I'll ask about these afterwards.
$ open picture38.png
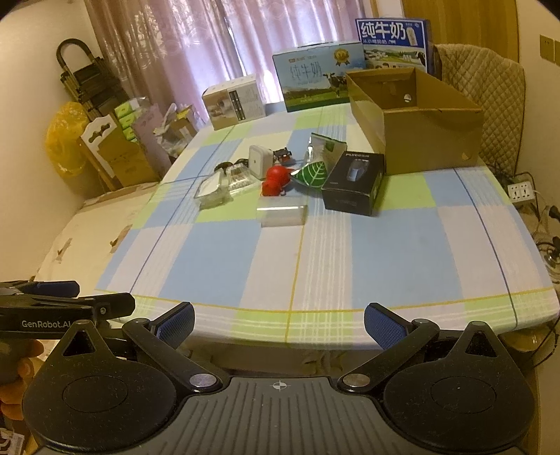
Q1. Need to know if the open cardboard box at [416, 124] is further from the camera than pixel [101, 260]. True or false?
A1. False.

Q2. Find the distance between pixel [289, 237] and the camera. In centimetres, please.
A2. 40.4 cm.

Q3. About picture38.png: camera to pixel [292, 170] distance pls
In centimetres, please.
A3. 46.3 cm.

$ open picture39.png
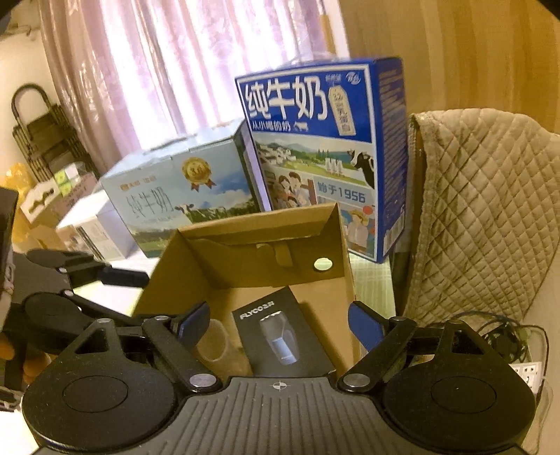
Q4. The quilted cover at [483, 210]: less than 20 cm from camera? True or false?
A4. False.

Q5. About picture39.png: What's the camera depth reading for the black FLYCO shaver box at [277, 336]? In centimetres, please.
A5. 27.3 cm.

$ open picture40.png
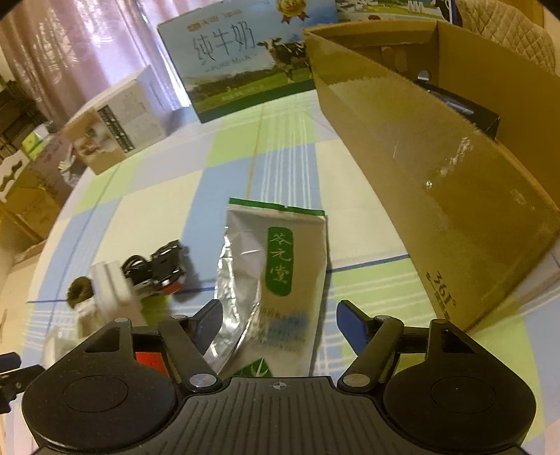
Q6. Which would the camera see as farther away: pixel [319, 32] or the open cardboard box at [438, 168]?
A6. Pixel [319, 32].

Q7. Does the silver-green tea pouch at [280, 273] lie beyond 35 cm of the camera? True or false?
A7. False.

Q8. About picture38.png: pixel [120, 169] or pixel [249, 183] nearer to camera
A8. Pixel [249, 183].

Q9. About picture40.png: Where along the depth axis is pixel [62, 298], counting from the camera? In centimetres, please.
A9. 26.1 cm.

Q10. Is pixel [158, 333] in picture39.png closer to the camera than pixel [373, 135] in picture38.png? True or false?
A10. True.

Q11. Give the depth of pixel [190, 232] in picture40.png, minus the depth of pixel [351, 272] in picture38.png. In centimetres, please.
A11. -7.0 cm.

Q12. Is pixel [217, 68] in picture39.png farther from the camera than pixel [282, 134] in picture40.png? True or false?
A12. True.

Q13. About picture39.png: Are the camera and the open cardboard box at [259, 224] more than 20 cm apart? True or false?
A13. True.

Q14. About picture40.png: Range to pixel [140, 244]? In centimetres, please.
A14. 27.5 cm.

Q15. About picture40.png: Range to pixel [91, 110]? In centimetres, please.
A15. 32.9 cm.

